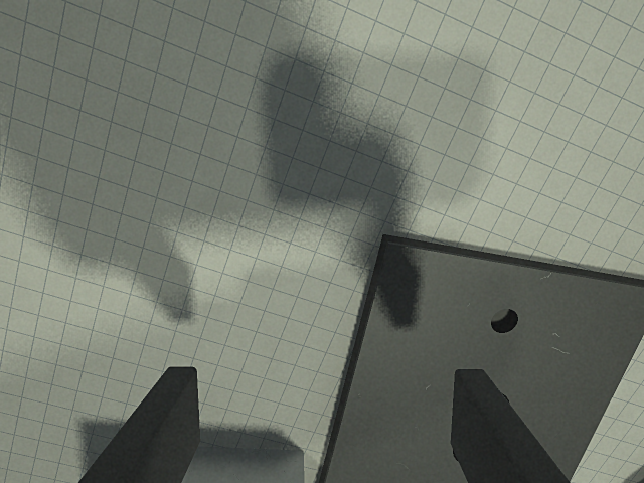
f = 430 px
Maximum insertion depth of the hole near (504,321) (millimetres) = 6
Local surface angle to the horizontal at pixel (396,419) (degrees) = 0
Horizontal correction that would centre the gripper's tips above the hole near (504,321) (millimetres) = 69
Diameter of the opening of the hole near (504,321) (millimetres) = 10
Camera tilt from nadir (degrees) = 20
